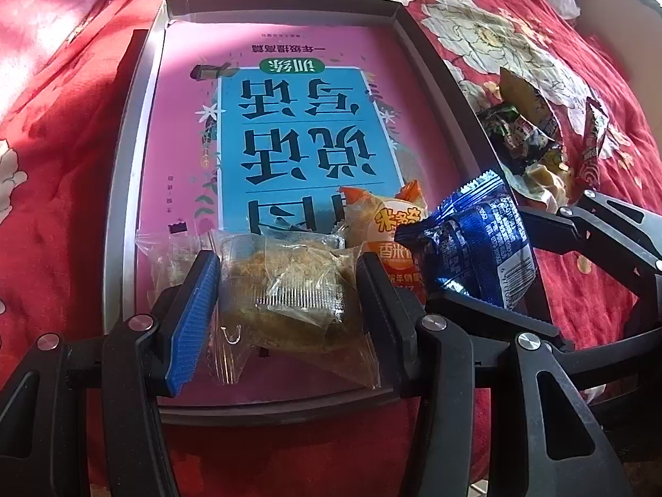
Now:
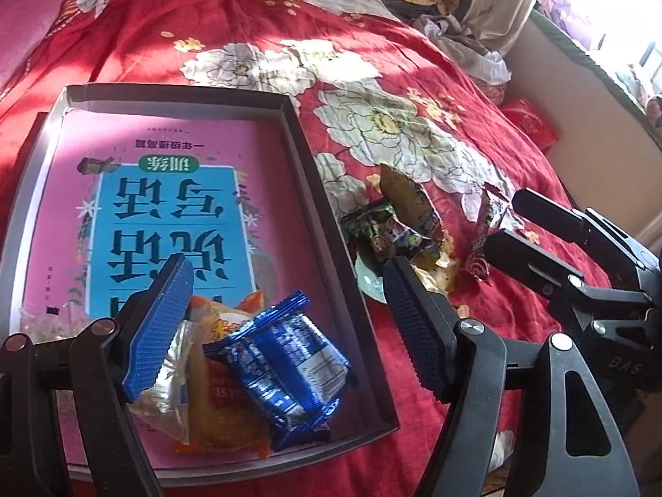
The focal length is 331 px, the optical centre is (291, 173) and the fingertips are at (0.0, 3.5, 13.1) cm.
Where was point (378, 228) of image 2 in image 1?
[508, 127]
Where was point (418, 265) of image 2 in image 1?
[546, 166]
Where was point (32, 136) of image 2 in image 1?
[134, 50]
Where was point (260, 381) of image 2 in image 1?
[455, 280]
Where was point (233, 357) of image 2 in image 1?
[435, 247]
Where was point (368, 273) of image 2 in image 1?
[506, 170]
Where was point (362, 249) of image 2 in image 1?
[497, 146]
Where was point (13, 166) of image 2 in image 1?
[113, 81]
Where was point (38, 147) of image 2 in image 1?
[145, 57]
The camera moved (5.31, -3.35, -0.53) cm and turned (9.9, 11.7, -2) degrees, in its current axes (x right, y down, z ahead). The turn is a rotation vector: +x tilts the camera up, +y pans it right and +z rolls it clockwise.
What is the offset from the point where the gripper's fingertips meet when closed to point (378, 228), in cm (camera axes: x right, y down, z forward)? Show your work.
In image 1: (508, 127)
Lens distortion: too large to triangulate
Depth ~ 25.2 cm
Right of the camera ~ 6.9 cm
Down from the camera ~ 4.3 cm
Offset = (right, down, depth) - fingertips = (6.9, 4.3, 25.2) - (0.0, 3.5, 13.1) = (6.9, 0.8, 12.1) cm
Between the fingers? no
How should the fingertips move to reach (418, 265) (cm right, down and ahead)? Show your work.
In image 1: (546, 166)
Lens distortion: too large to triangulate
Depth ~ 25.2 cm
Right of the camera ~ 10.5 cm
Down from the camera ~ 7.6 cm
Offset = (right, down, depth) - fingertips = (10.5, 7.6, 25.2) - (0.0, 3.5, 13.1) = (10.5, 4.1, 12.1) cm
Between the fingers? no
